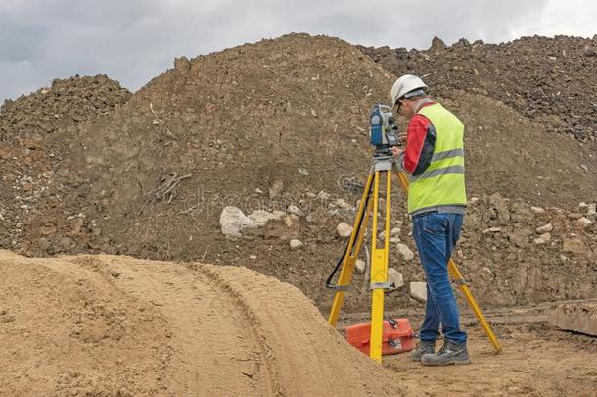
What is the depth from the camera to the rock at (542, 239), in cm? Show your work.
Edge pixels: (534, 243), (551, 234)
True size across the view ≈ 25.4 cm
Size in pixels = √((551 - 534)² + (243 - 234)²) = 19 px
Focal length ≈ 800 px
Depth = focal length · true size / size in pixels = 800 · 25.4 / 19 = 1069.5 cm
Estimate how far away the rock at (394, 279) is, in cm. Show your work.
Edge pixels: (394, 268), (394, 289)
True size across the view ≈ 24.4 cm
Size in pixels = 289 - 268 = 21 px
Depth = focal length · true size / size in pixels = 800 · 24.4 / 21 = 929.5 cm
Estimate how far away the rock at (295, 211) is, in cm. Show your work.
Edge pixels: (286, 208), (304, 214)
True size across the view ≈ 25.4 cm
Size in pixels = √((304 - 286)² + (214 - 208)²) = 19 px
Depth = focal length · true size / size in pixels = 800 · 25.4 / 19 = 1069.5 cm
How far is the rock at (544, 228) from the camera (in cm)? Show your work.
Edge pixels: (537, 232), (552, 226)
True size across the view ≈ 22.7 cm
Size in pixels = √((552 - 537)² + (232 - 226)²) = 16 px
Depth = focal length · true size / size in pixels = 800 · 22.7 / 16 = 1135.0 cm
